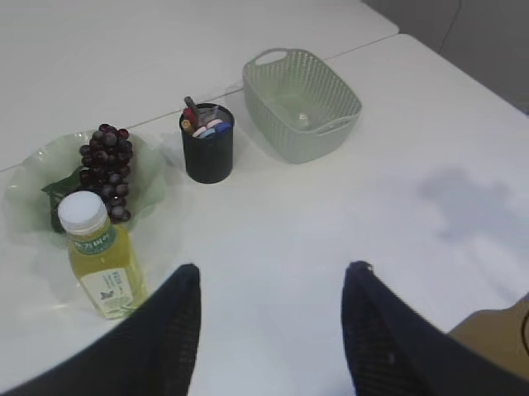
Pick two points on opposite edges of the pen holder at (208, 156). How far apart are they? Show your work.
Physical span ≈ 7.7 cm
Opposite edges: (183, 149), (232, 141)
Apparent span = √((232 - 183)² + (149 - 141)²) = 50 px
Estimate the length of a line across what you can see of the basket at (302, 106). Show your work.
Physical span ≈ 17.3 cm
Opposite edges: (261, 130), (333, 71)
Apparent span = √((333 - 261)² + (130 - 71)²) = 93 px
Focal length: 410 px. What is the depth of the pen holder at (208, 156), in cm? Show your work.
Distance = focal length × physical span / apparent span = 410 × 7.7 / 50 = 63.1 cm
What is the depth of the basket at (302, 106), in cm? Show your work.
Distance = focal length × physical span / apparent span = 410 × 17.3 / 93 = 76.3 cm
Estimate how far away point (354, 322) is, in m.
0.106
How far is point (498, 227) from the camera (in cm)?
65.5
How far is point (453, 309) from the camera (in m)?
0.561
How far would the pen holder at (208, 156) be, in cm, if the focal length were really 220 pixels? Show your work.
Distance = focal length × physical span / apparent span = 220 × 7.7 / 50 = 33.9 cm
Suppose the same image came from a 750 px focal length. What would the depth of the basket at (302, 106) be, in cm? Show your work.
Distance = focal length × physical span / apparent span = 750 × 17.3 / 93 = 139.5 cm
